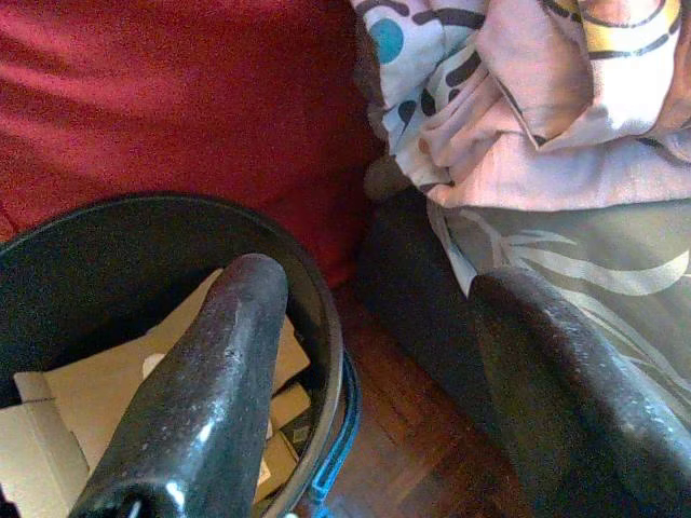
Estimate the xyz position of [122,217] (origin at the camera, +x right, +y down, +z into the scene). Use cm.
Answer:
(-18.7, -3.3, 35.9)

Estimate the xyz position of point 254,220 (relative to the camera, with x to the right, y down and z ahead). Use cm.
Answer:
(-7.7, -3.0, 36.0)

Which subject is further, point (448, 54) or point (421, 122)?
point (421, 122)

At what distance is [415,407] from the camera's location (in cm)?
58.5

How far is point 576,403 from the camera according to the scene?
2.45 inches

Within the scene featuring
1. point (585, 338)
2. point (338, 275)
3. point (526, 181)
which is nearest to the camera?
point (585, 338)

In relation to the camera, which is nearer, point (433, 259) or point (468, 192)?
point (468, 192)

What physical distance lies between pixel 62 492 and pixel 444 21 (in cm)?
45.1

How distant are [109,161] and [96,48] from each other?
9.2cm

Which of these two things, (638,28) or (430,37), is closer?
(638,28)

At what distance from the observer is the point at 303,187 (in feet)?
1.539

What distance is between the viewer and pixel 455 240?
0.397 meters

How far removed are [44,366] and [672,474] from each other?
1.567 feet

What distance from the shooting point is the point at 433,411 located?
58.7cm

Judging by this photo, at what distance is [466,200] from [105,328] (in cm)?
36.5

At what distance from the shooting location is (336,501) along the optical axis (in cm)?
52.3

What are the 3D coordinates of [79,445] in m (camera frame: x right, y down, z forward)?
(-0.238, 0.167, 0.383)

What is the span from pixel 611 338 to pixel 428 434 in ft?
1.084

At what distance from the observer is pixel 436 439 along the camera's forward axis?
573 millimetres

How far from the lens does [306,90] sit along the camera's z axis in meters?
0.372

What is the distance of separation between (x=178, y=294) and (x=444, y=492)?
1.326 feet

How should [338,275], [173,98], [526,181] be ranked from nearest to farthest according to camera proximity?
[526,181] → [173,98] → [338,275]

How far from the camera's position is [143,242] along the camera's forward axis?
1.261 feet
